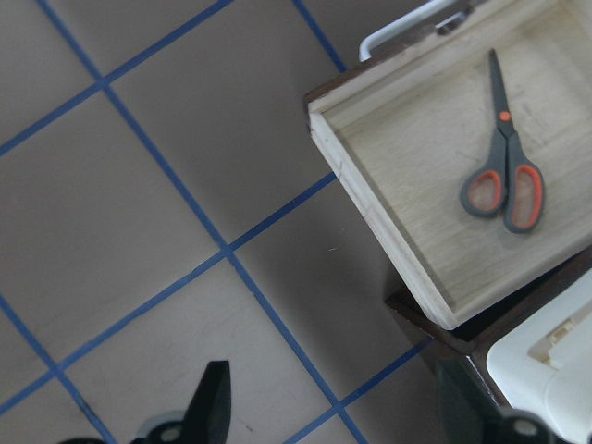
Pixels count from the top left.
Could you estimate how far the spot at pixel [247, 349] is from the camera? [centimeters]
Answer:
Estimated at 51.7 cm.
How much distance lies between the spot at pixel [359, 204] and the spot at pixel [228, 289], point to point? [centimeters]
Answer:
Around 19.6 cm, point to point.
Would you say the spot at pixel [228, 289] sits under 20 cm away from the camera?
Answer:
No
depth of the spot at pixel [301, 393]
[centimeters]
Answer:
Maybe 52.6 cm.
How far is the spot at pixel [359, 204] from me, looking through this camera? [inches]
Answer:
16.6 in.
